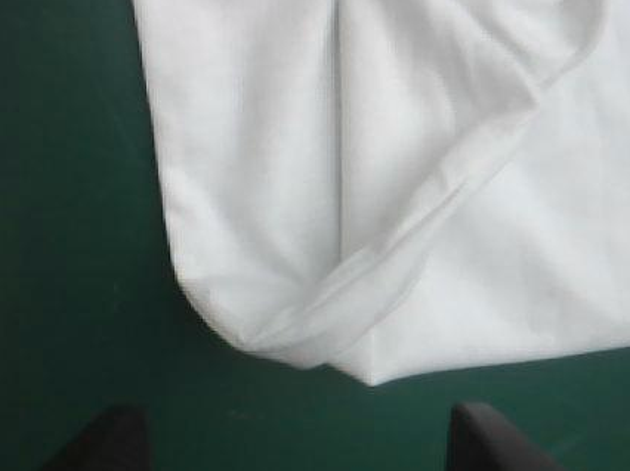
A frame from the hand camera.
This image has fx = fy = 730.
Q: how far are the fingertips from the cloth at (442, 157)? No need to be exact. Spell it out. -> Eleven centimetres
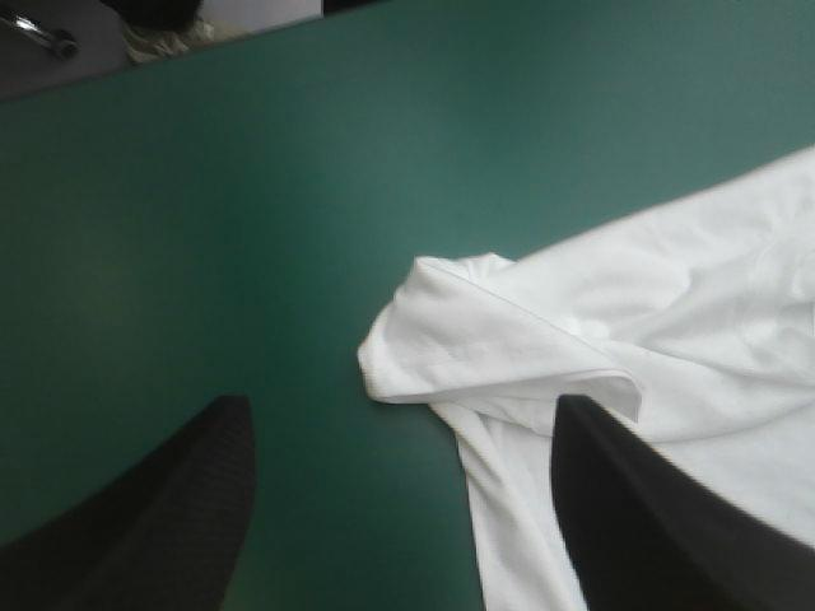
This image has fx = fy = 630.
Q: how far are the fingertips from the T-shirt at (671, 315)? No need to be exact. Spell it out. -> Twenty-eight centimetres
